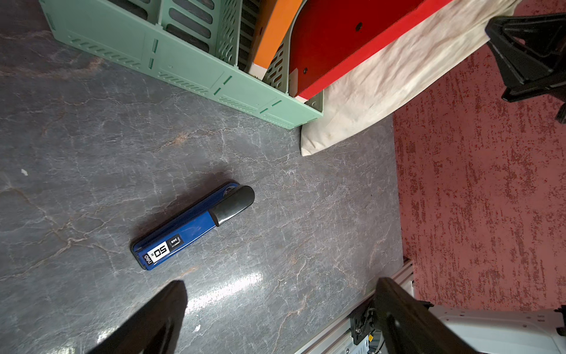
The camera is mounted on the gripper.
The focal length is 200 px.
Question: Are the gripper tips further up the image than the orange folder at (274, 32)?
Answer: No.

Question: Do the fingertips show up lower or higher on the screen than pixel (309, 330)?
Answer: Higher.

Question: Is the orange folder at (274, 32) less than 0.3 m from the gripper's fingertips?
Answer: Yes.

